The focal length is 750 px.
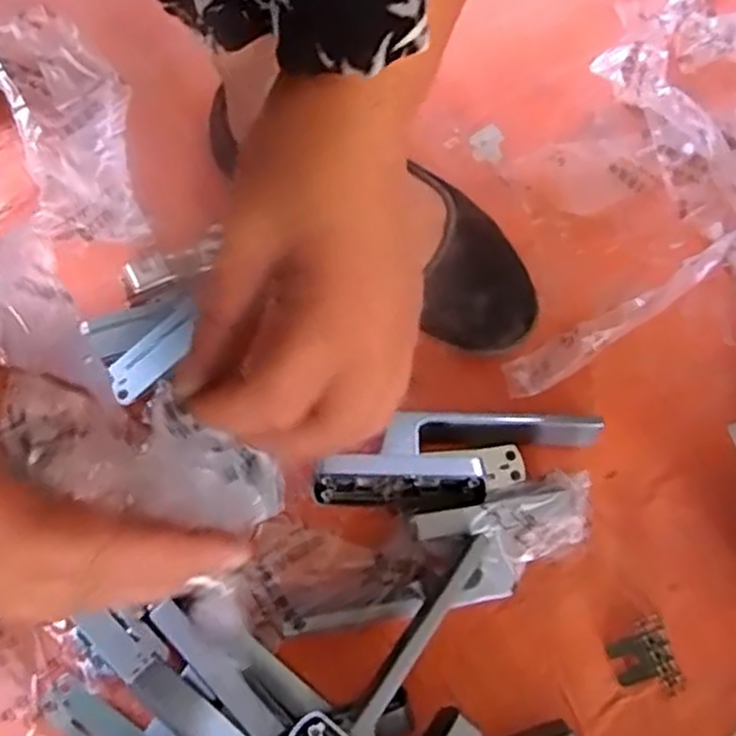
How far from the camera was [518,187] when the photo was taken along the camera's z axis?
0.53 m

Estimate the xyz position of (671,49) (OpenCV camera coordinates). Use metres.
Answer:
(0.218, -0.229, 0.539)

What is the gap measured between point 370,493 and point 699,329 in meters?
0.26

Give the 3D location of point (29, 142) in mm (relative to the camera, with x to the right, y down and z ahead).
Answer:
(-212, -142, 470)

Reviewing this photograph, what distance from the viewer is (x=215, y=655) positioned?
0.40m

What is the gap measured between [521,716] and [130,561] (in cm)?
27.9

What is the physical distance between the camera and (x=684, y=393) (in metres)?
0.51

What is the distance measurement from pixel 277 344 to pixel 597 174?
0.39 metres

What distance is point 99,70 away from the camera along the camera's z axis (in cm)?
50.6

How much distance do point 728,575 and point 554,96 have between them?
361 mm

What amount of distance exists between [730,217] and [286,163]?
390mm

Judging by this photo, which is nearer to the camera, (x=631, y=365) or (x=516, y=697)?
(x=516, y=697)

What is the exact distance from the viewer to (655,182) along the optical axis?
1.778ft

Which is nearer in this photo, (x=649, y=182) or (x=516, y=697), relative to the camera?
(x=516, y=697)

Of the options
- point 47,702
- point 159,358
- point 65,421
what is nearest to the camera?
point 65,421

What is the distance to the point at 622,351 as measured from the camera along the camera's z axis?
1.710 ft

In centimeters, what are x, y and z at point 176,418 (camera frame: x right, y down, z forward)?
(-6.6, 1.7, 25.8)

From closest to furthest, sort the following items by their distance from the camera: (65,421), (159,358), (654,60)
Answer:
(65,421) < (159,358) < (654,60)

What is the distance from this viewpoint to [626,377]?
515mm

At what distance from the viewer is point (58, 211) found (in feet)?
1.52

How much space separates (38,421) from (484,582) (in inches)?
10.86

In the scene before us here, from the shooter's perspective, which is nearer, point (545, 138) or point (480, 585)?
point (480, 585)

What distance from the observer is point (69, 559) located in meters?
0.23
